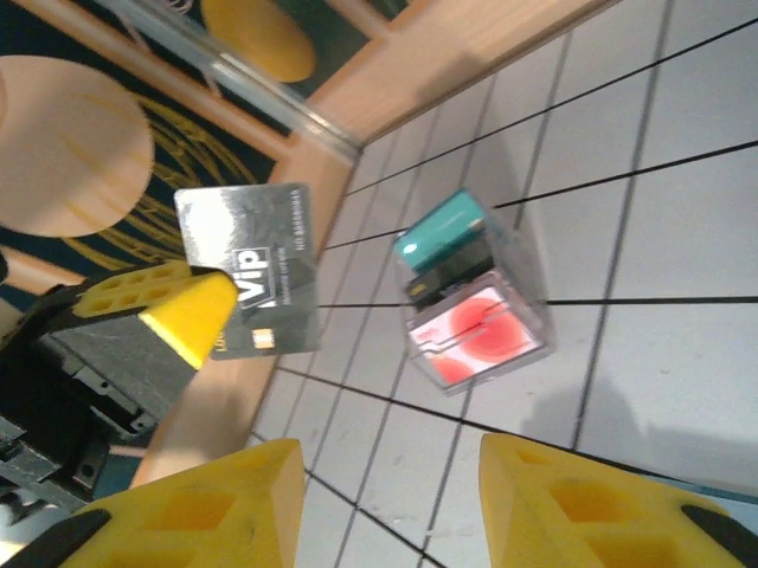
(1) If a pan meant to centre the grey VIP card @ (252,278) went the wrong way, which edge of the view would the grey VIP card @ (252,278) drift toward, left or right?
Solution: Left.
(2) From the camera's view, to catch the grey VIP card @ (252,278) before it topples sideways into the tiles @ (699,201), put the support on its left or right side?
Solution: Right.
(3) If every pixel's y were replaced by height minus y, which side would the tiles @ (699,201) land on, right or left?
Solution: Right.
